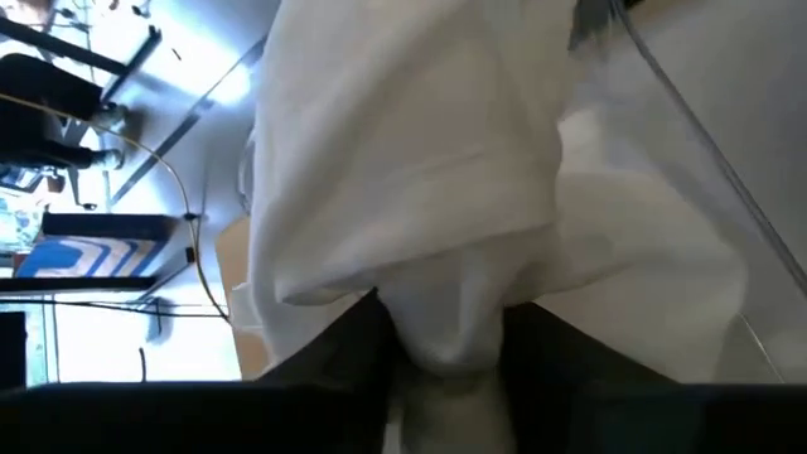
To aim the TCP right at the cream towel at (x=416, y=189), is that up or down in the image? Tell me briefly.
Up, toward the cream towel at (x=416, y=189).
Where along the depth axis is the cream towel at (x=416, y=189), counting from the camera? Tell me briefly.
Somewhere near 0.081 m.
How far left or right of the fingertips is the cream towel at (x=416, y=189)? Tell me briefly.
Just about 0.008 m left.
